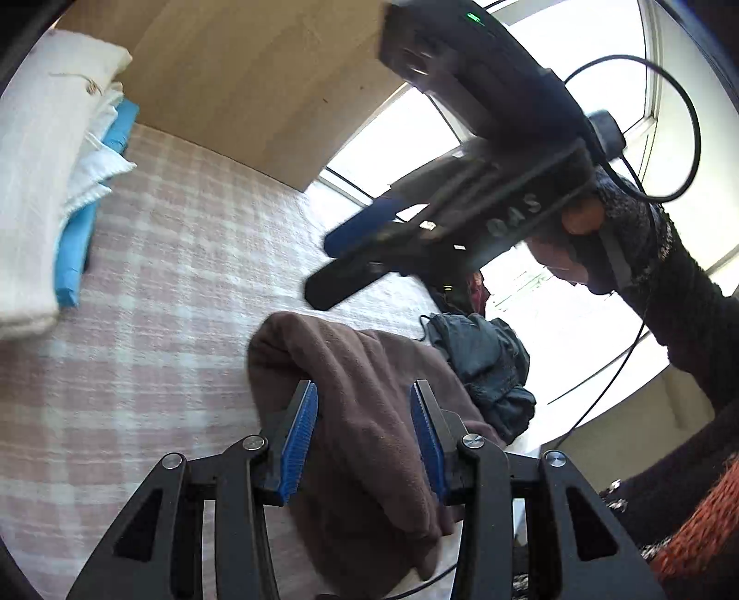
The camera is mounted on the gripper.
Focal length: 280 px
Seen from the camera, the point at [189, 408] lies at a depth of one hundred forty-one millimetres.
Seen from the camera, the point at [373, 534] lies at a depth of one hundred fifty-nine millimetres.
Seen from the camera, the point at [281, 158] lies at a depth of three hundred ninety-four millimetres.
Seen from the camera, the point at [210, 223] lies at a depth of two hundred forty-three millimetres.
